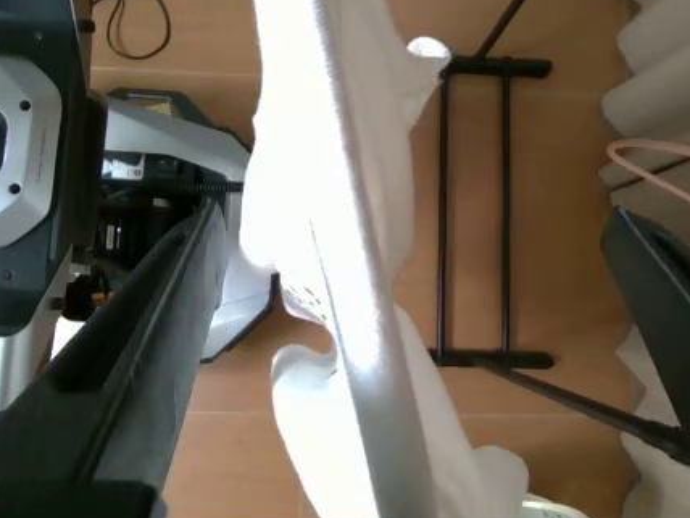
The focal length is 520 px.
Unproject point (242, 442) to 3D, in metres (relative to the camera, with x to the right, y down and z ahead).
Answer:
(-0.243, 0.439, 1.259)

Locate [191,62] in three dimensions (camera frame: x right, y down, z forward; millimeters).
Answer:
(-385, -495, 1314)

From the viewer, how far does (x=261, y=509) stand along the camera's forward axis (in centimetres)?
124.9

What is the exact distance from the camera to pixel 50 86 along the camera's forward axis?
1.287 feet

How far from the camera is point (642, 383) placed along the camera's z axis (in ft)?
4.054

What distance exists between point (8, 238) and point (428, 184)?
1.013 meters

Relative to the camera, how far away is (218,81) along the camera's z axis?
1.311 meters

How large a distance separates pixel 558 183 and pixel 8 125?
1.190 meters

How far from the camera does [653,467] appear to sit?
120.1cm

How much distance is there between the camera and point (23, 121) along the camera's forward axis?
1.250ft

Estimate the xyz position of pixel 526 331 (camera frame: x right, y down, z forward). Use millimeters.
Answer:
(445, 178, 1246)

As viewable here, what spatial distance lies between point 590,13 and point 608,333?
83.3cm

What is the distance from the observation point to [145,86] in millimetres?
1304

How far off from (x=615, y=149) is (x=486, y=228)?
0.392 metres

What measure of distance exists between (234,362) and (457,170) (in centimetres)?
71.9

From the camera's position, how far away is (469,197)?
1.272 metres

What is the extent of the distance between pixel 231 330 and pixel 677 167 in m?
1.022

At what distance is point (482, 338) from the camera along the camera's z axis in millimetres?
1252
